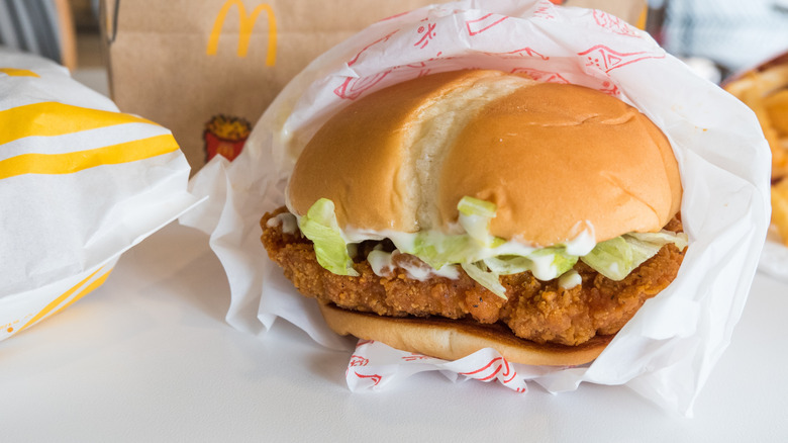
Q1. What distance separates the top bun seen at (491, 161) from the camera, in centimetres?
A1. 28.9 centimetres

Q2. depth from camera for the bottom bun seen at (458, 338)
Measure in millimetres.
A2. 303 millimetres

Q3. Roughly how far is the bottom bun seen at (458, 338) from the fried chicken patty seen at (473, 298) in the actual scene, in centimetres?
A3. 1.4 centimetres

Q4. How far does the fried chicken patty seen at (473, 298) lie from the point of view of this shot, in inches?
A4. 11.7 inches

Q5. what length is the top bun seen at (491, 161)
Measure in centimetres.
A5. 10.2 centimetres

